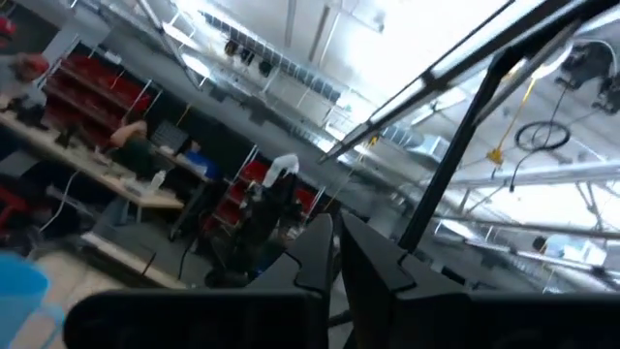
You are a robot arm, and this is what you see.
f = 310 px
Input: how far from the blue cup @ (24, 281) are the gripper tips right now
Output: It's 44.0cm.
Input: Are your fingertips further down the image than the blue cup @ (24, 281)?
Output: No.
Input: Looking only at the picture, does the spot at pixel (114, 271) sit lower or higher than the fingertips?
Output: The spot at pixel (114, 271) is lower in the picture.
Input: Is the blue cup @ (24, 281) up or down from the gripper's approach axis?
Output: It's down.
